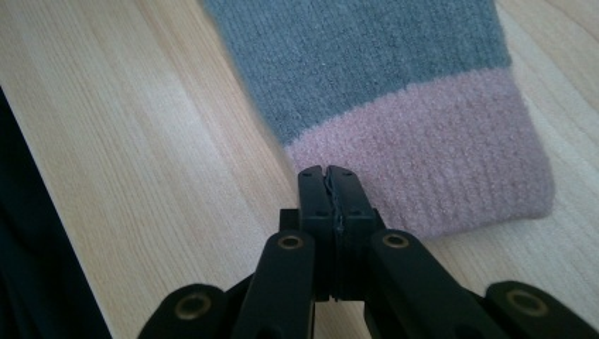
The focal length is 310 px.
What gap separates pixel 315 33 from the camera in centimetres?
12.3

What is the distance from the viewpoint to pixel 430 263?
0.063m

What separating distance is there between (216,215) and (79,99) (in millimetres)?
90

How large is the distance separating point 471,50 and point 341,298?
98 mm

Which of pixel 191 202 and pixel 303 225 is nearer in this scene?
pixel 303 225

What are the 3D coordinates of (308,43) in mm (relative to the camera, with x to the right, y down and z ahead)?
(4, -52, 124)

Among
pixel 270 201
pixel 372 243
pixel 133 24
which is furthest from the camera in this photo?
pixel 133 24

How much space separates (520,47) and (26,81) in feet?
0.734

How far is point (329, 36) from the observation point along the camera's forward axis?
122 mm

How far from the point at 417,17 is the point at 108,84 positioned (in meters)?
0.139

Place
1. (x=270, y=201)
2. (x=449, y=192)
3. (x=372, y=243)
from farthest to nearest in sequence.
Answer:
(x=270, y=201), (x=449, y=192), (x=372, y=243)

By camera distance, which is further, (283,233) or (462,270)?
(462,270)

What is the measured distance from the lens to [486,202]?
0.339 ft

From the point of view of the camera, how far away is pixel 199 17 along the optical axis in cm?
14.0

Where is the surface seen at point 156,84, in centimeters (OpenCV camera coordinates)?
(-6.5, -4.0, 14.0)

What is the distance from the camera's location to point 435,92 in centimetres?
11.1

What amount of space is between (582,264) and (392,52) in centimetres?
10.0

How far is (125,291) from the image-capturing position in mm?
131

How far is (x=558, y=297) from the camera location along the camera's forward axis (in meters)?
0.105

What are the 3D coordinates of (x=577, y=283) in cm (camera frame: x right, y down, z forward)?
(9.6, 3.9, 10.5)

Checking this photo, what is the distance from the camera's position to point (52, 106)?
148mm

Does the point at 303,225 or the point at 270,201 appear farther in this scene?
the point at 270,201

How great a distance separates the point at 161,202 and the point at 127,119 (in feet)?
0.140
